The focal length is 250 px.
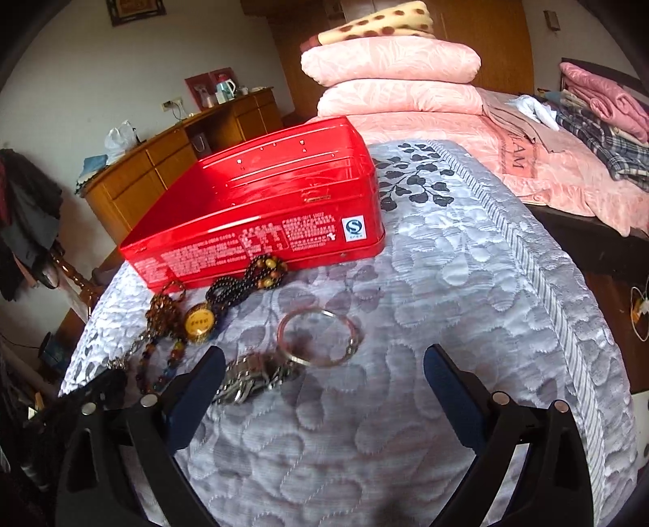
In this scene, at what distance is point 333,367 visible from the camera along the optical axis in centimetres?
13.8

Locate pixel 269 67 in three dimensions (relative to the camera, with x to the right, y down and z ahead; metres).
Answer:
(-0.827, -3.145, 2.703)

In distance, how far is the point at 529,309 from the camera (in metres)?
0.124

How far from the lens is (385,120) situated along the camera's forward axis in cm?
68.2

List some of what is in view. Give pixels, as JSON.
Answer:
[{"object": "thin wire bangle", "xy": [321, 337]}]

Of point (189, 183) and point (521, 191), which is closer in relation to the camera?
point (189, 183)

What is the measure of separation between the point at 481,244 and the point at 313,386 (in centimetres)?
16.6

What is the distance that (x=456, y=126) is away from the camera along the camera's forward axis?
579 mm

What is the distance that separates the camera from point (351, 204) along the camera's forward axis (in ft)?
0.518

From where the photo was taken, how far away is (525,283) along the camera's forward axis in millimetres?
137

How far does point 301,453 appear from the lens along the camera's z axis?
0.346ft

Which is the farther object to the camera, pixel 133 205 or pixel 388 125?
pixel 133 205

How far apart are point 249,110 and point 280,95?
154.0 cm

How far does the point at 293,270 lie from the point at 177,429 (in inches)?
6.03

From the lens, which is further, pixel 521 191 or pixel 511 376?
pixel 521 191

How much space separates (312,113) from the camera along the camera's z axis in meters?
3.414

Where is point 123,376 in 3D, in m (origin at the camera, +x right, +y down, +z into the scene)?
(-0.178, 0.088, 0.152)

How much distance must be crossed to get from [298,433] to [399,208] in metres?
0.207
